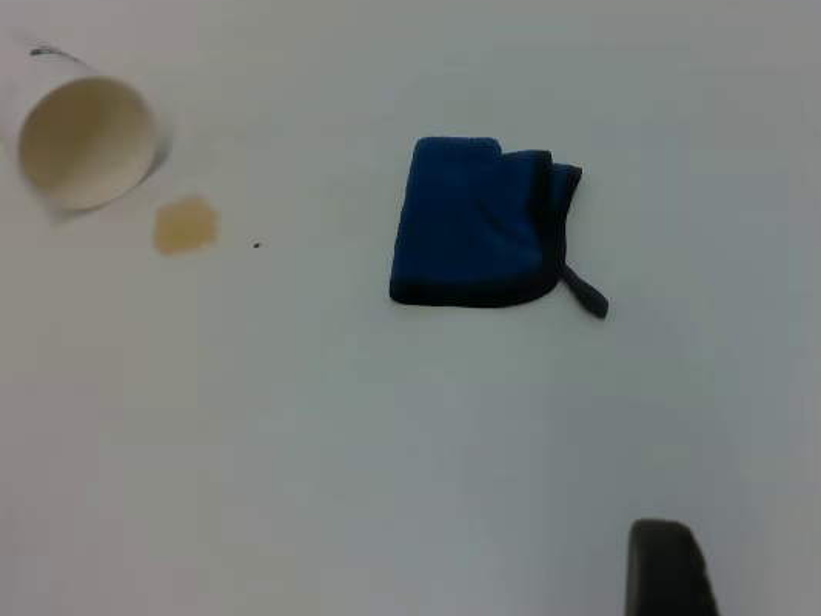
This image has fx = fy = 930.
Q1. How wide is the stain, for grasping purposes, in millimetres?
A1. My estimate is 41 mm.

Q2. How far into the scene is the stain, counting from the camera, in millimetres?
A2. Depth: 600 mm.

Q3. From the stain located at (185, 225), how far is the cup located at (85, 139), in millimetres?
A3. Approximately 87 mm.

